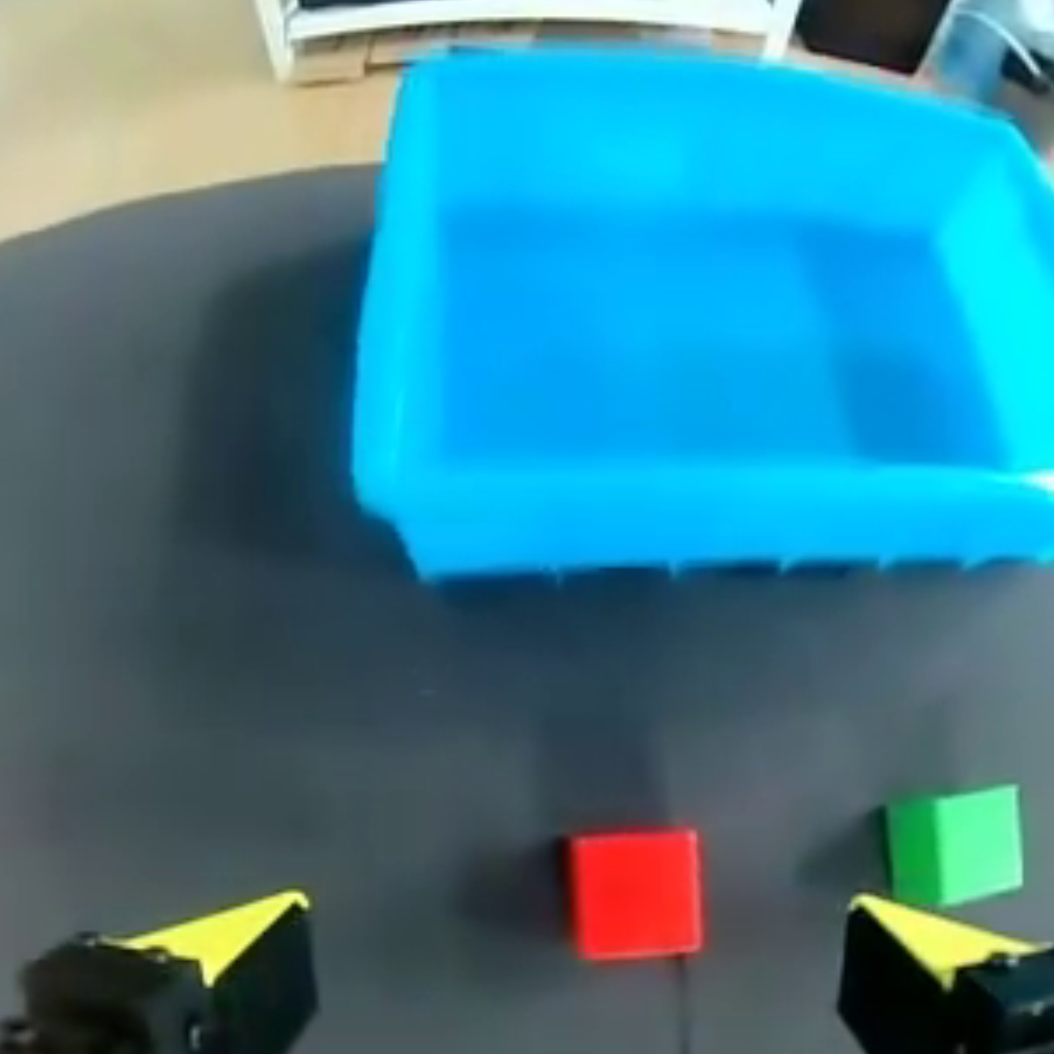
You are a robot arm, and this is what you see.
In the image, the red cube at (632, 894) is, relative to the green cube at (954, 838), on the left.
from the camera's view, the empty box at (740, 320) is, relative to the green cube at (954, 838), on the left.
In this shot, the vertical image direction of the green cube at (954, 838) with respect to the empty box at (740, 320) is down.
In image terms, the vertical direction the empty box at (740, 320) must move to reach the red cube at (632, 894) is down.
